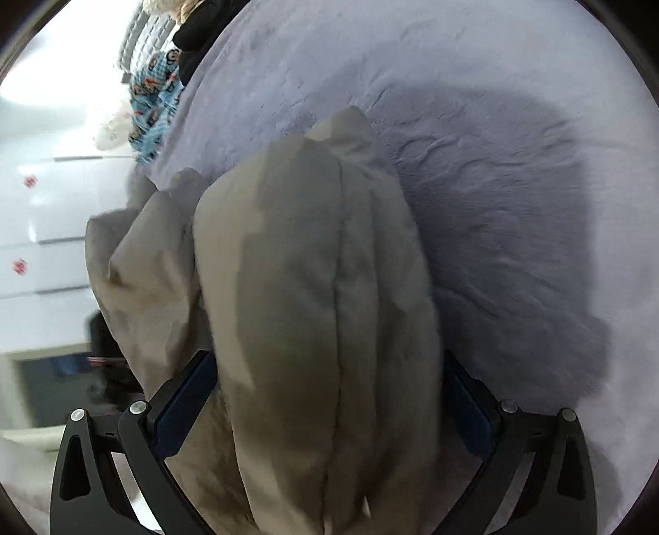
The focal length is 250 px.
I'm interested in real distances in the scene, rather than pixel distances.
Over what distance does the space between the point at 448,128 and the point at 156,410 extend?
0.520 feet

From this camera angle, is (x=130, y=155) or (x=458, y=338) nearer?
(x=458, y=338)

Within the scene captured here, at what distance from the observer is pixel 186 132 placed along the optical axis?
1.173 feet

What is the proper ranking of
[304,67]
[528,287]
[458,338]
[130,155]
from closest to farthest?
1. [528,287]
2. [458,338]
3. [304,67]
4. [130,155]

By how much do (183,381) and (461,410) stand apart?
0.346 ft

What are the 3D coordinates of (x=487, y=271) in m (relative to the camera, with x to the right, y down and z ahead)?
(0.065, -0.004, 0.086)

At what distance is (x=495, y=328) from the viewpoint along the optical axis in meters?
0.084

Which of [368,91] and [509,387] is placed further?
[368,91]

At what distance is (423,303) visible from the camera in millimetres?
81

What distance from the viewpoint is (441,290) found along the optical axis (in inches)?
3.94

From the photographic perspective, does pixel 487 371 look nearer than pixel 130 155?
Yes

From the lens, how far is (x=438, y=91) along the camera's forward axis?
0.085 metres

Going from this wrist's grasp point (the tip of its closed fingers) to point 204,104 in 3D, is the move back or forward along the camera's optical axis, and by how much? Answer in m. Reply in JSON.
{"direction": "forward", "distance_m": 0.163}

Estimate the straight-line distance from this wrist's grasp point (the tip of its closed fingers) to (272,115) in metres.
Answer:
0.183

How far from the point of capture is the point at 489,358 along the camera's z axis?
0.282 feet

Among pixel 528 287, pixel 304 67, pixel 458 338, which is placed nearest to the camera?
pixel 528 287

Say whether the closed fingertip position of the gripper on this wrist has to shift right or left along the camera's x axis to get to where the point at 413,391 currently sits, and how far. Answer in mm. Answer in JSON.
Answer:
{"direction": "right", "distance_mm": 29}

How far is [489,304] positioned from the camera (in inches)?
3.38

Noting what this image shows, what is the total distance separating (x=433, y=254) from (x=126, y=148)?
249.4 cm

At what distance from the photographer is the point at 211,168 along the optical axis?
0.258 metres

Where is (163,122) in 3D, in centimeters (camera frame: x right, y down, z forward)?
(-42.6, -42.2, 47.1)

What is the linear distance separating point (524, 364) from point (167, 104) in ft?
2.593

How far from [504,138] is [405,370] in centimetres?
9.8

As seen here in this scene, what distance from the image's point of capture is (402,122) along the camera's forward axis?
0.102 metres

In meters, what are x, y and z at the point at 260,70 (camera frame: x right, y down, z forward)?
(-0.065, -0.214, 0.183)

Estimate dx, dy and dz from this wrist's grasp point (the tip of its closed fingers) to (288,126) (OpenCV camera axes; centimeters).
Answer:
(-2.8, -15.1, 3.1)

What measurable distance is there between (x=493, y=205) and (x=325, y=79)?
13.6 centimetres
